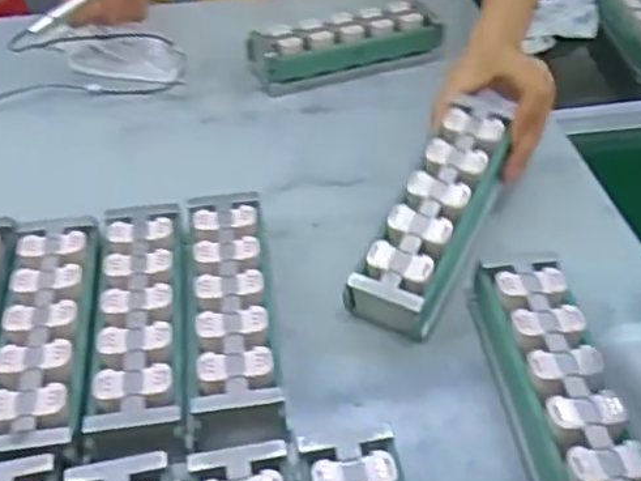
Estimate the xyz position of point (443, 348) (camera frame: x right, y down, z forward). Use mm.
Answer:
(86, 75, 515)

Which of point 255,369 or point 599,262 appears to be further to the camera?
point 599,262

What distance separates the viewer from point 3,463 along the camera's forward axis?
0.401m

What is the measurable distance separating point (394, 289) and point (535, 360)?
10.1 cm

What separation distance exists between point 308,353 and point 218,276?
3.18 inches

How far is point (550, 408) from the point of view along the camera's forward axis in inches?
16.49

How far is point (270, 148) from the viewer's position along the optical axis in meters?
0.707

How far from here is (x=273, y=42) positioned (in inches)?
29.44

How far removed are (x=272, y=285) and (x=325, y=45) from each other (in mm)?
306

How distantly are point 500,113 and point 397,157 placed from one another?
0.126 m

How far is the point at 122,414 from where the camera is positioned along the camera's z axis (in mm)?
423

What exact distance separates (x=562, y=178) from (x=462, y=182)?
0.146 meters

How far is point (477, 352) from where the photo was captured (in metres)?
0.512

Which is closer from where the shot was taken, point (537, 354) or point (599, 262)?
point (537, 354)

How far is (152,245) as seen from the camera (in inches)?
20.59

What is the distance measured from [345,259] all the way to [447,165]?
10.6 centimetres

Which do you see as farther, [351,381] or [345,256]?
[345,256]

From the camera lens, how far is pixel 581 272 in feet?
1.835

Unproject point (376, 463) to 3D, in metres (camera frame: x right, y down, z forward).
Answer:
(0.030, 0.119, 0.394)

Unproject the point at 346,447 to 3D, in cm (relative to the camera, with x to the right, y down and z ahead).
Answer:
(1.4, 11.4, 40.5)

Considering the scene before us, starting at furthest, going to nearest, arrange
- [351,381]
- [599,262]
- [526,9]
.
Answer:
[526,9] → [599,262] → [351,381]

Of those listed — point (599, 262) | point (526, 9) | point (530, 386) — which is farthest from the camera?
point (526, 9)

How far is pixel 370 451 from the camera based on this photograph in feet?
1.319
